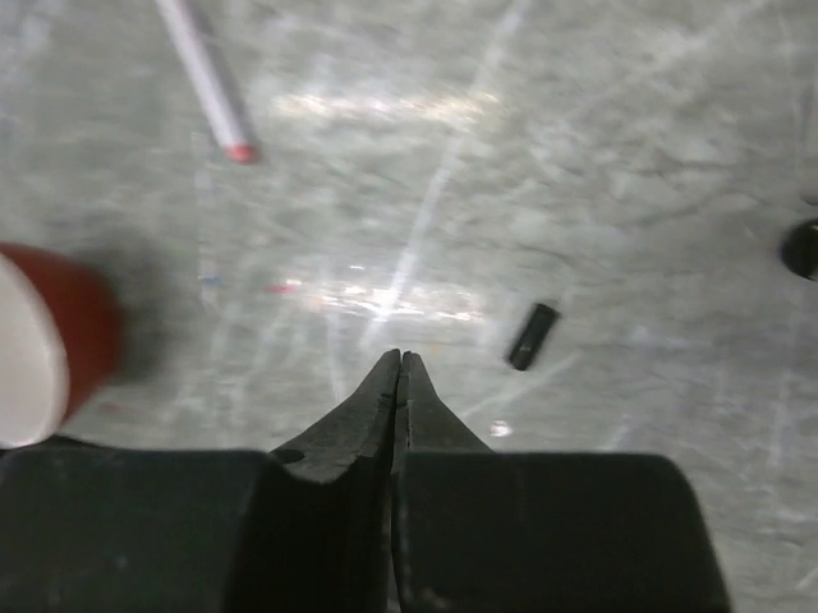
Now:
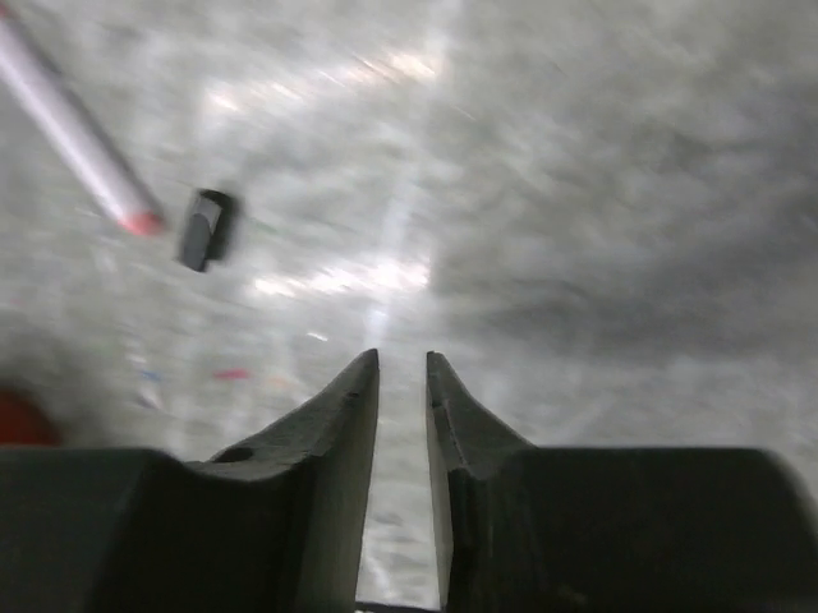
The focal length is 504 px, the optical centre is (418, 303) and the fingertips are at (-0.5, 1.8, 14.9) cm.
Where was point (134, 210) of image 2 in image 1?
[238, 142]
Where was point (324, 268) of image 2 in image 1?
[374, 213]
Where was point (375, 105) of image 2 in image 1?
[439, 92]
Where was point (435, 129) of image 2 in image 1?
[480, 117]
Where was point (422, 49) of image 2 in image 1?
[483, 57]
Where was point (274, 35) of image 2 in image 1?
[376, 29]
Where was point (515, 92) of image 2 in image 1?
[545, 99]
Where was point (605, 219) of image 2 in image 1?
[596, 206]
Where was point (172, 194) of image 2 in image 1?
[270, 135]
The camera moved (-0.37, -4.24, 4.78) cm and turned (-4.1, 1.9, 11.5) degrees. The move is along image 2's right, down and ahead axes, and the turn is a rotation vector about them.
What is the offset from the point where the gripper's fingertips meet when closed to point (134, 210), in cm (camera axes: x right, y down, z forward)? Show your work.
Same point in image 1: (238, 142)
Lens distortion: small
Corrected for the turn = (238, 142) rotated by (4.1, -1.9, -11.5) degrees = (181, 142)
Shift in y = 142 − 210 = -68 px
Pixels from centre = 142 − 303 = -161 px
Depth = (focal length × move down − pixels from centre × move ahead) ÷ shift = (504 × (-4.24) − (-161) × 4.78) ÷ (-68) = (-2136.96 − (-769.58)) ÷ (-68) = -1367.38 ÷ (-68) = 20.1 cm
Right of the camera = (x − centre x) × depth ÷ focal length = (134 − 418) × 20.1 ÷ 504 = -11.3 cm
Down from the camera = (y − centre y) × depth ÷ focal length = (210 − 303) × 20.1 ÷ 504 = -3.7 cm
From the fingertips = (right, down, depth) − fingertips = (-11.3, -3.7, 20.1) − (-0.5, 1.8, 14.9) = (-10.8, -5.5, 5.2) cm
Is that point where the fingertips would close? no
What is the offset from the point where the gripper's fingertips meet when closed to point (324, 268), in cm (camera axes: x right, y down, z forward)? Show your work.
Same point in image 1: (374, 213)
Lens distortion: small
Corrected for the turn = (374, 213) rotated by (4.1, -1.9, -11.5) degrees = (335, 188)
Shift in y = 188 − 268 = -80 px
Pixels from centre = 188 − 303 = -115 px
Depth = (focal length × move down − pixels from centre × move ahead) ÷ shift = (504 × (-4.24) − (-115) × 4.78) ÷ (-80) = (-2136.96 − (-549.7)) ÷ (-80) = -1587.26 ÷ (-80) = 19.8 cm
Right of the camera = (x − centre x) × depth ÷ focal length = (324 − 418) × 19.8 ÷ 504 = -3.7 cm
Down from the camera = (y − centre y) × depth ÷ focal length = (268 − 303) × 19.8 ÷ 504 = -1.4 cm
From the fingertips = (right, down, depth) − fingertips = (-3.7, -1.4, 19.8) − (-0.5, 1.8, 14.9) = (-3.2, -3.2, 4.9) cm
Is that point where the fingertips would close? no
